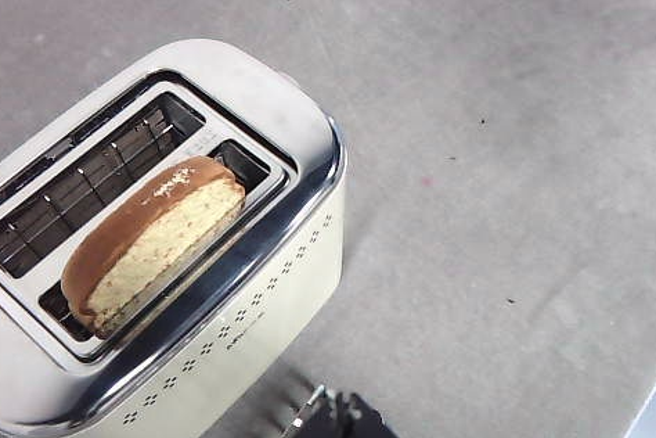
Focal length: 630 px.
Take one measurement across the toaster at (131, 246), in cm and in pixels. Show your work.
Real size ≈ 21.6 cm
Edges: (26, 141), (259, 375)
Apparent size = sqrt((259 - 26)^2 + (375 - 141)^2) = 330 px
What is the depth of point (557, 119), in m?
0.605
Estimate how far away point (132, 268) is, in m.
0.298
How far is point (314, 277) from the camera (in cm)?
44.0
